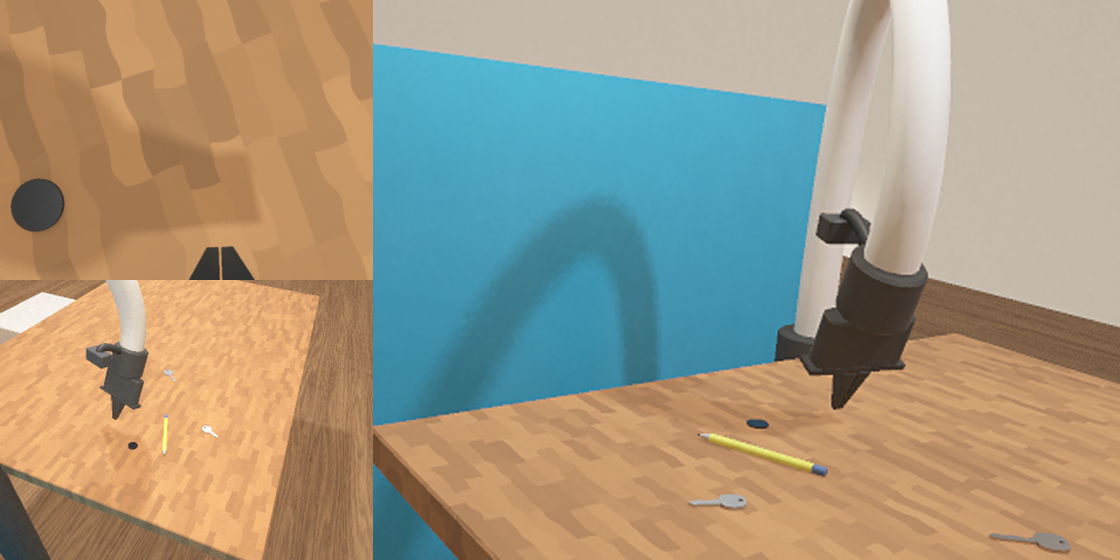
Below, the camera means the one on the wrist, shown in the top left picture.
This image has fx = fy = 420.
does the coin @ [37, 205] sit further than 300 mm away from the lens No.
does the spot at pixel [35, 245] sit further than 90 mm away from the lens Yes.
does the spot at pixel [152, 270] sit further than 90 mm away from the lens Yes.
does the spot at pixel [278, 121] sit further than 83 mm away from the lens Yes.
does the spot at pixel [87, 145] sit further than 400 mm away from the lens No.
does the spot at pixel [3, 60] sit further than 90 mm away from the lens Yes.
